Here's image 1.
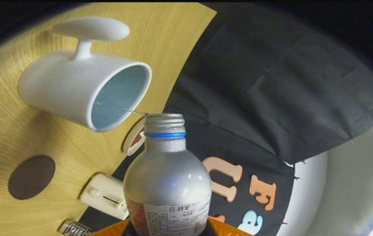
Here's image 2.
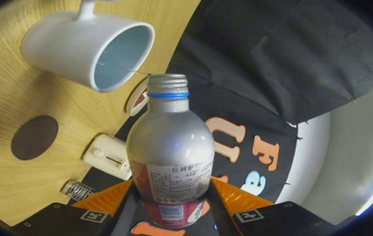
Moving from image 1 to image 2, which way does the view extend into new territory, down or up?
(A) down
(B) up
A
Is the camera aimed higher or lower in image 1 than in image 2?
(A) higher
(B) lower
A
